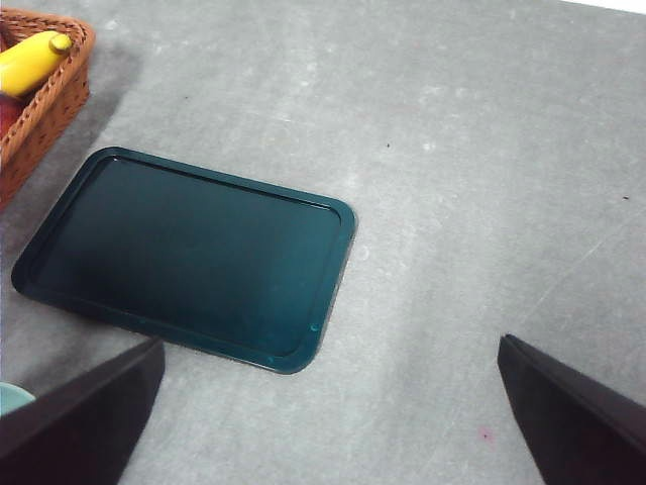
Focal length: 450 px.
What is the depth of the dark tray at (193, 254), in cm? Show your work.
Physical span ≈ 27.3 cm
Edges: (49, 213), (336, 294)
Span in the image = √((336 − 49)² + (294 − 213)²) = 298 px
Distance from the camera = focal length × physical span ÷ span in the image = 450 × 27.3 ÷ 298 = 41.2 cm
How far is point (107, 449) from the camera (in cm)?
9.8
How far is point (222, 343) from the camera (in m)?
0.359
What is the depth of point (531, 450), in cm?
10.6
